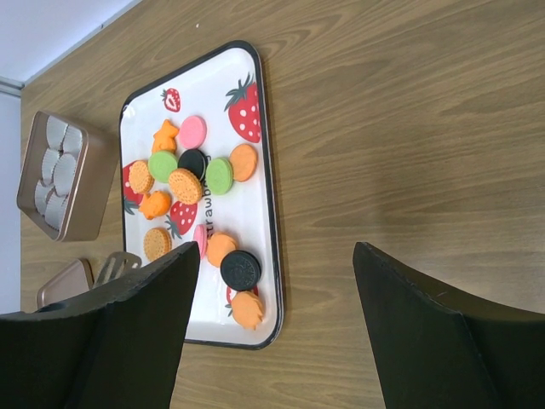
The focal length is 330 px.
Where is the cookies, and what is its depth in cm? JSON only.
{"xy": [191, 177], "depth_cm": 40.3}
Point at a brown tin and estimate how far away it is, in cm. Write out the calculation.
Position in the image: (91, 192)
Edge pixels: (50, 236), (80, 121)
Apparent span = √((80 - 50)² + (236 - 121)²) = 119 px
Real span ≈ 19.5 cm
Distance from the camera = focal length · real span / apparent span = 330 · 19.5 / 119 = 54.1 cm
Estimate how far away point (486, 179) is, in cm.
26.3
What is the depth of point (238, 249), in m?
0.379
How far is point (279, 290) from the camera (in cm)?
34.4
